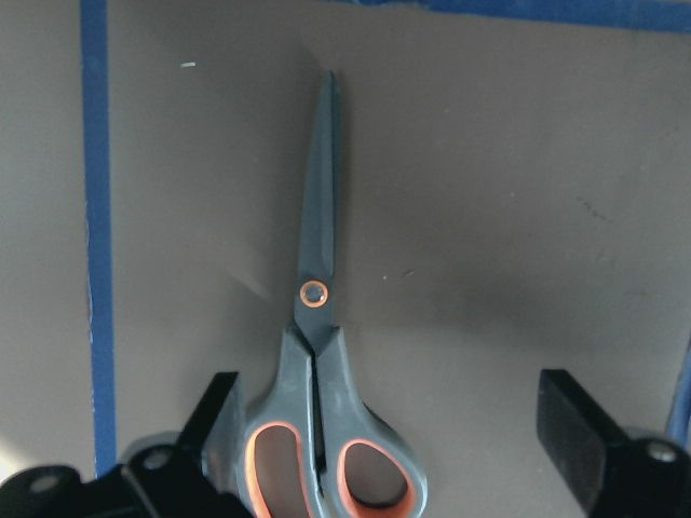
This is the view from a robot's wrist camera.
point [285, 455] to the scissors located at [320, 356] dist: 5.2 centimetres.
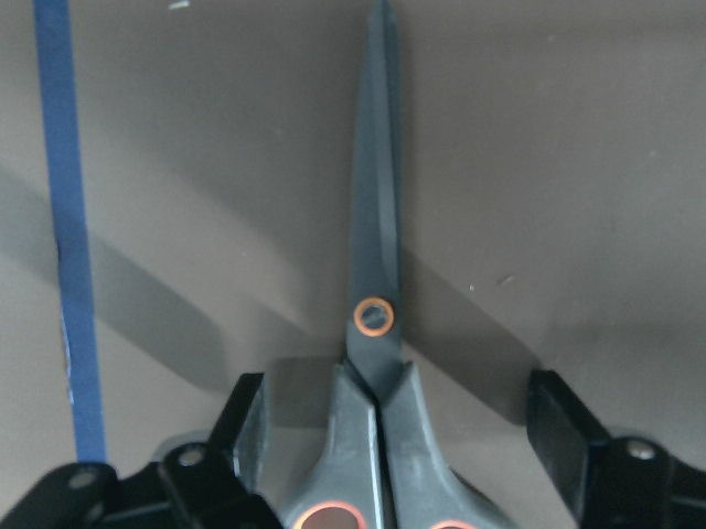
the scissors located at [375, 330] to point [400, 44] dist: 7.4 centimetres.
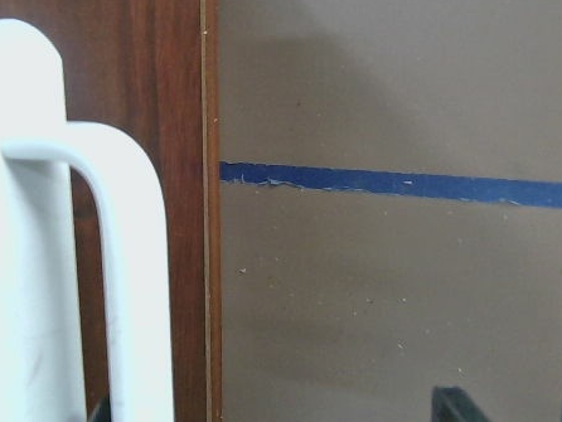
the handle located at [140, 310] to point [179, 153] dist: 14.4 centimetres.
